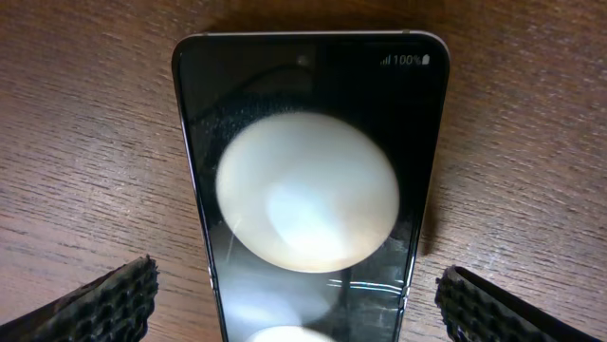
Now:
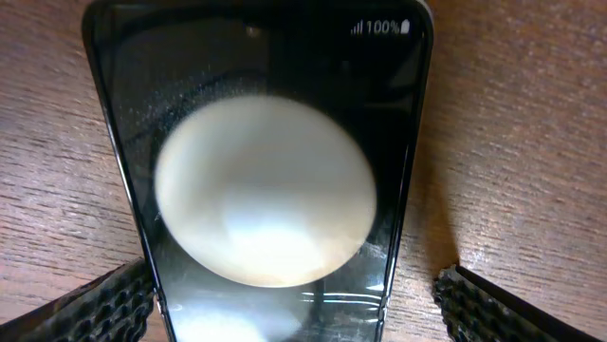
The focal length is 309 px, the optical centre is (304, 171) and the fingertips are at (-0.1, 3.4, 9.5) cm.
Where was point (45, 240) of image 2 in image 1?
[125, 223]
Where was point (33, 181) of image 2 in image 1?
[121, 175]
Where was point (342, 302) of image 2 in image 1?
[367, 289]
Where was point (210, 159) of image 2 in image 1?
[262, 163]
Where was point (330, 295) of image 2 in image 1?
[356, 283]
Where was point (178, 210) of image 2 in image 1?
[233, 203]
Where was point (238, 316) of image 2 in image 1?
[276, 296]
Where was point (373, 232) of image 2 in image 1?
[395, 228]
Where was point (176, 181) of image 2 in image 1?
[233, 180]
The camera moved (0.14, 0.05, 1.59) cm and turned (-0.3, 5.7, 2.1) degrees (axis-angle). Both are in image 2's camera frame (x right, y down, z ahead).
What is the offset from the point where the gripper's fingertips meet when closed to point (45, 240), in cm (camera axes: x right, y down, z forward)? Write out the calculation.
In image 1: (125, 223)
Lens distortion: small
With the camera's turn undone = (125, 223) rotated by (0.3, -5.7, -2.1) degrees = (84, 232)
Shift in x = 84 - 45 = 39 px
Pixels from centre = 84 - 304 = -220 px
Depth = (focal length × move right - pixels from centre × move ahead) / shift = (309 × 0.14 - (-220) × 1.59) / 39 = (43.26 - (-349.8)) / 39 = 393.06 / 39 = 10.1 cm
Right of the camera = (x - centre x) × depth / focal length = (45 - 304) × 10.1 / 309 = -8.5 cm
Down from the camera = (y - centre y) × depth / focal length = (240 - 171) × 10.1 / 309 = 2.3 cm
From the fingertips = (right, down, depth) - fingertips = (-8.5, 2.3, 10.1) - (-0.1, 3.4, 9.5) = (-8.4, -1.1, 0.6) cm
Between the fingers? no
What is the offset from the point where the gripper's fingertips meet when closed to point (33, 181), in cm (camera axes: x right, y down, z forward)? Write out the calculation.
In image 1: (121, 175)
Lens distortion: small
With the camera's turn undone = (121, 175) rotated by (0.3, -5.7, -2.1) degrees = (77, 181)
Shift in x = 77 - 33 = 44 px
Pixels from centre = 77 - 304 = -227 px
Depth = (focal length × move right - pixels from centre × move ahead) / shift = (309 × 0.14 - (-227) × 1.59) / 44 = (43.26 - (-360.93)) / 44 = 404.19 / 44 = 9.2 cm
Right of the camera = (x - centre x) × depth / focal length = (33 - 304) × 9.2 / 309 = -8.1 cm
Down from the camera = (y - centre y) × depth / focal length = (181 - 171) × 9.2 / 309 = 0.3 cm
From the fingertips = (right, down, depth) - fingertips = (-8.1, 0.3, 9.2) - (-0.1, 3.4, 9.5) = (-8.0, -3.1, -0.3) cm
Between the fingers? no
